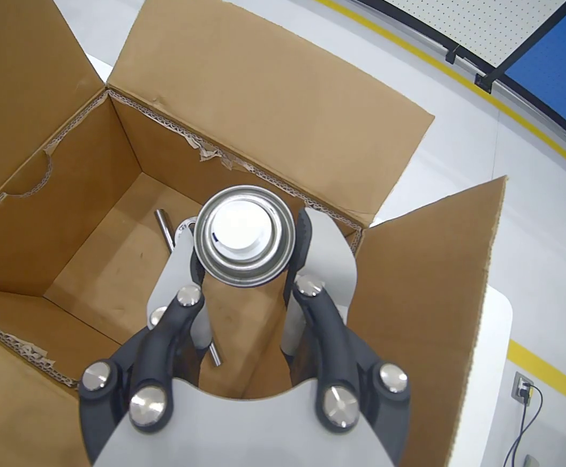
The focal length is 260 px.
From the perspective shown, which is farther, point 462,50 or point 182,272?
point 462,50

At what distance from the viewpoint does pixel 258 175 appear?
249 mm

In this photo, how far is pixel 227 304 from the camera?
352mm

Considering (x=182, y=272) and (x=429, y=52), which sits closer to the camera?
(x=182, y=272)

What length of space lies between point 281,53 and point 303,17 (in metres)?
1.750

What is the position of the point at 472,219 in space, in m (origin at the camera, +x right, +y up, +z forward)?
(0.115, 0.007, 0.164)

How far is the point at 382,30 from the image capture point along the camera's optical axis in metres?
1.678

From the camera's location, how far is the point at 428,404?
12.4cm

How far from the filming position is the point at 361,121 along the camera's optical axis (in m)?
0.238

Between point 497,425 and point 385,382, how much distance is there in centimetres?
156.2

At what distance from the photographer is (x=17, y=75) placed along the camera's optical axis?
0.547 feet

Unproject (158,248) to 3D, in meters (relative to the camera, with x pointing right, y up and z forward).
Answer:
(-0.176, -0.026, 0.346)

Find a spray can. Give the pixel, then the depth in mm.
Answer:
[244,242], 99 mm

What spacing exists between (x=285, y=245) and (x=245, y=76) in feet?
0.654

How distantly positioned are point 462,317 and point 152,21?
341 mm

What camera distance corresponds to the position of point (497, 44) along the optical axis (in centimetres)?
157.7

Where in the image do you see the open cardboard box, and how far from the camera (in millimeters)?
(81, 191), 268 millimeters

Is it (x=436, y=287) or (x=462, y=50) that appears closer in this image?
(x=436, y=287)

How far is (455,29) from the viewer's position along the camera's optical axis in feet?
5.278
